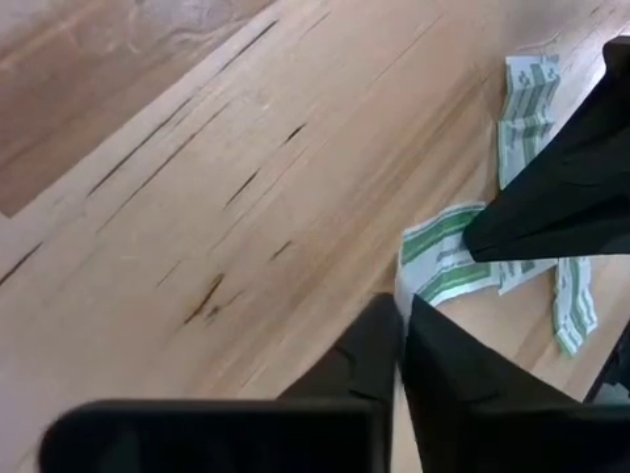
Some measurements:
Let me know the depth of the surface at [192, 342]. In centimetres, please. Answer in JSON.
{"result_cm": 8.6}
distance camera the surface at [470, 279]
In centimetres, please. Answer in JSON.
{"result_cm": 14.3}
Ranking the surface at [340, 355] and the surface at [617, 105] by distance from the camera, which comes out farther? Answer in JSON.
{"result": "surface at [617, 105]"}
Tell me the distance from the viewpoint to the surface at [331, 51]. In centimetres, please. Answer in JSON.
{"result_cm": 8.4}
